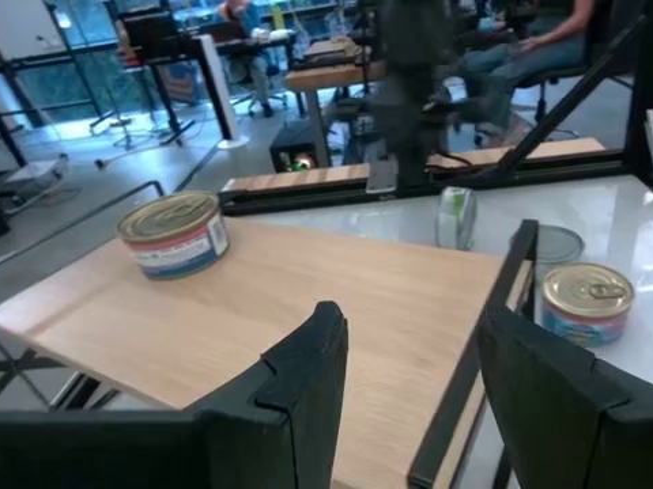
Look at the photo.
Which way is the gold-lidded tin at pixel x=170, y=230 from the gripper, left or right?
left
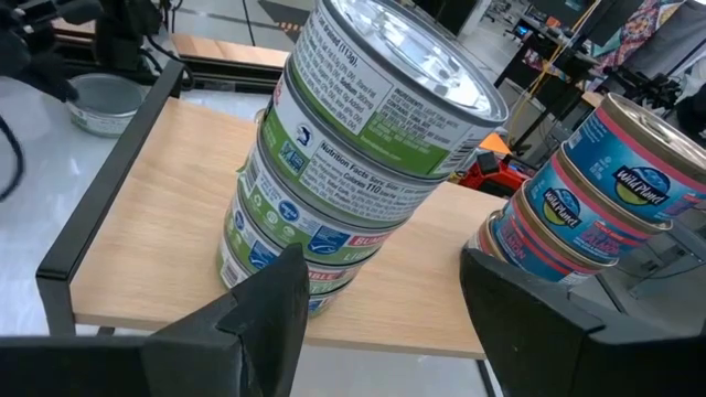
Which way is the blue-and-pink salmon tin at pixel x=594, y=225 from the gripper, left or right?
right
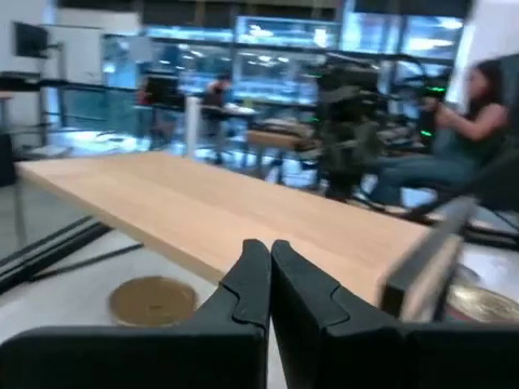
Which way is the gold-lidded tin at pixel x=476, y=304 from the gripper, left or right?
right
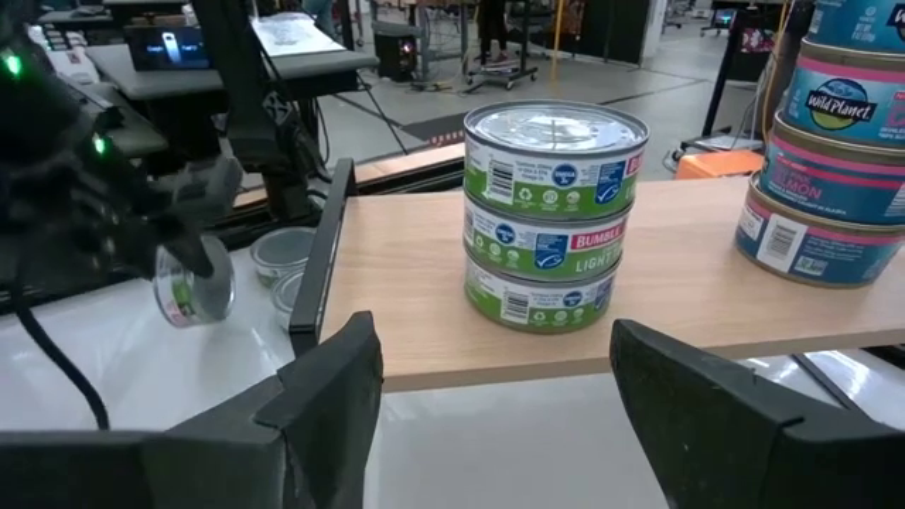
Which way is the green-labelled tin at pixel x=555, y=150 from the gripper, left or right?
right
